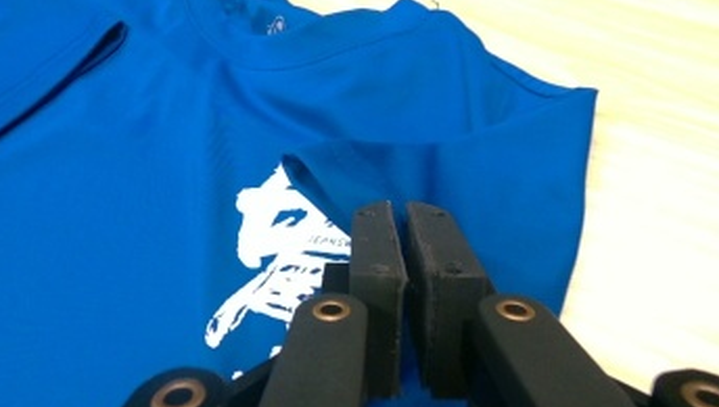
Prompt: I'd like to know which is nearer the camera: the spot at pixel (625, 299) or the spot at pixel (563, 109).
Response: The spot at pixel (625, 299).

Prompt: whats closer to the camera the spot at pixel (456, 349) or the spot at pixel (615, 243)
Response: The spot at pixel (456, 349).

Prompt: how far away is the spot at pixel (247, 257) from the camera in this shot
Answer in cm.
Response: About 15.4 cm.

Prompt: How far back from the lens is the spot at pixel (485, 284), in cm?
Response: About 7.7 cm.

